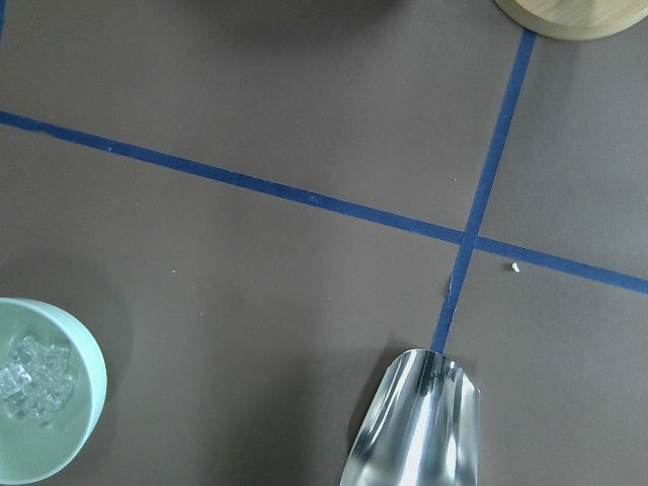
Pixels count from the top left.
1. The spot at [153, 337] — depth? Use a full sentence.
The spot at [153, 337] lies at roughly 14.8 in from the camera.
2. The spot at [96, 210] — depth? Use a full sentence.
The spot at [96, 210] lies at roughly 14.7 in from the camera.
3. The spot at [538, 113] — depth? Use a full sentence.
The spot at [538, 113] lies at roughly 13.5 in from the camera.
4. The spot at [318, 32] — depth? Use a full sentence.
The spot at [318, 32] lies at roughly 13.8 in from the camera.
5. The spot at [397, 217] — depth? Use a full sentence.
The spot at [397, 217] lies at roughly 14.0 in from the camera.
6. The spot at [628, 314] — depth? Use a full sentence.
The spot at [628, 314] lies at roughly 13.6 in from the camera.
